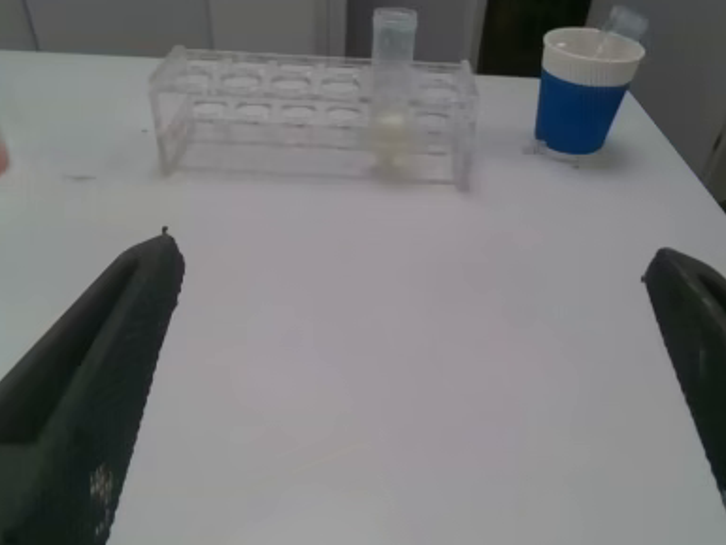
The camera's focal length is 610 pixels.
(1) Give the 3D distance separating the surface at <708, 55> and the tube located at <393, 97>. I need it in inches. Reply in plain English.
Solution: distance from the surface at <708, 55> to the tube located at <393, 97> is roughly 52in
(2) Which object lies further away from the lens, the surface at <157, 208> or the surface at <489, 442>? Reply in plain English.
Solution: Between the surface at <157, 208> and the surface at <489, 442>, the object deeper in the scene is the surface at <157, 208>.
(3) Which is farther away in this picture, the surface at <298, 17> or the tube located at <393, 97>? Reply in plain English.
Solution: Between the surface at <298, 17> and the tube located at <393, 97>, the one lying at greater depth is the surface at <298, 17>.
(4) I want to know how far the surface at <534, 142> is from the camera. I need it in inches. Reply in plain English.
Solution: The distance from the camera to the surface at <534, 142> is 21in.
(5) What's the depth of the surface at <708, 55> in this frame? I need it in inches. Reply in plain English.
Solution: Judging by eye, the surface at <708, 55> is 57in from the camera.
